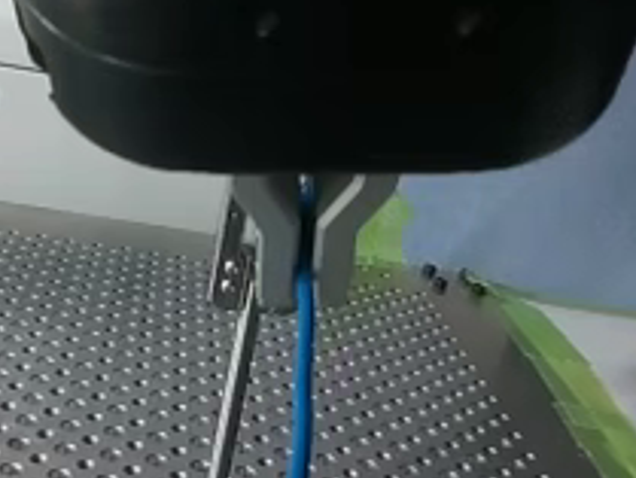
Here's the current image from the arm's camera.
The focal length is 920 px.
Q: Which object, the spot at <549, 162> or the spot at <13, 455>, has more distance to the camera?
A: spot at <549, 162>
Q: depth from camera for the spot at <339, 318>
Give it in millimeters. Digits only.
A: 609
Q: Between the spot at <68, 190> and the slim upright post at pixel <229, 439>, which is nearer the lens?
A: slim upright post at pixel <229, 439>
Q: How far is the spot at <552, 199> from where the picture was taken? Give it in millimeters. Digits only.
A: 996
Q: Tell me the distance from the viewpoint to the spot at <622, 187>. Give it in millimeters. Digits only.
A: 1009
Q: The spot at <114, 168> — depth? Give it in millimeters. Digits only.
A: 1158
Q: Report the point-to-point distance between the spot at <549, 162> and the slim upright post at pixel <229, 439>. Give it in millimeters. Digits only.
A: 773
